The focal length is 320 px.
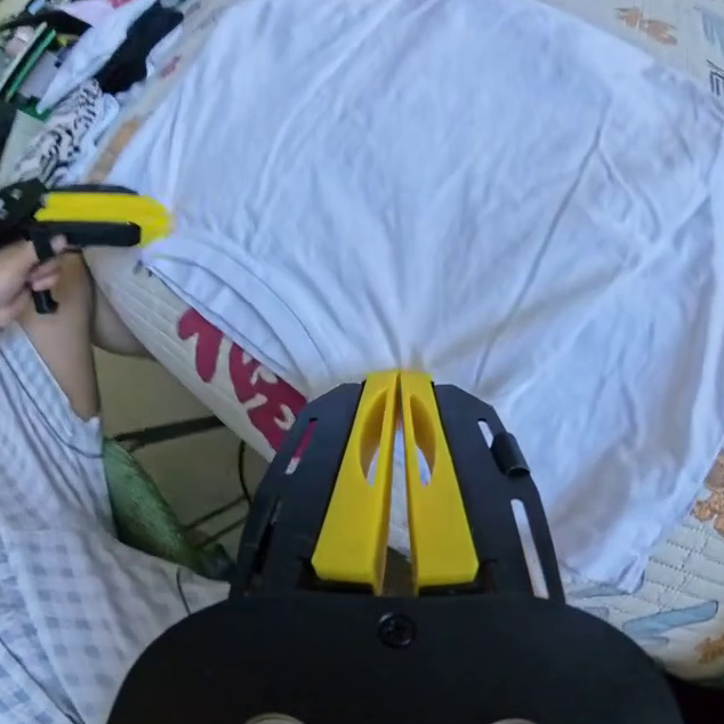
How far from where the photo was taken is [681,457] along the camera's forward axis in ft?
0.361

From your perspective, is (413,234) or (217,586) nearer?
(413,234)

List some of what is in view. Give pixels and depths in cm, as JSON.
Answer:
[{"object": "shirt", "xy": [469, 204], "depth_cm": 15.8}]

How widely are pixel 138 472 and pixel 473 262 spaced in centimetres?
34.2

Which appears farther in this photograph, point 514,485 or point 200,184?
point 200,184

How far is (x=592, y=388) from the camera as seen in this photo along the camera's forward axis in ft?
0.437

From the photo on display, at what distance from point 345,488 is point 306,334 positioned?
12.8 cm

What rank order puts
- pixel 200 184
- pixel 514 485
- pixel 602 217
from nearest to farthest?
pixel 514 485, pixel 602 217, pixel 200 184

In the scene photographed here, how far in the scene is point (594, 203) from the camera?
0.441 feet

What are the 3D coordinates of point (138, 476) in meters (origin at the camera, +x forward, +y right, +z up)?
(0.262, -0.222, -0.107)

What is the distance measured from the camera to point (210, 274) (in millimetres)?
225

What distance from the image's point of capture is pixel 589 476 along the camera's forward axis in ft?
0.427

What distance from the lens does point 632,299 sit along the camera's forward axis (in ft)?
0.418

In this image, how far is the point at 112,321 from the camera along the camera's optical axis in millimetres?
393

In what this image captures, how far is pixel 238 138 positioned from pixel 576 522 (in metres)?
0.362

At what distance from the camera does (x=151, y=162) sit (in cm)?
27.5

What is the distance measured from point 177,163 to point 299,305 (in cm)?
22.4

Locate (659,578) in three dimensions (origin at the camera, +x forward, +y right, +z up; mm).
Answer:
(105, 169, -124)
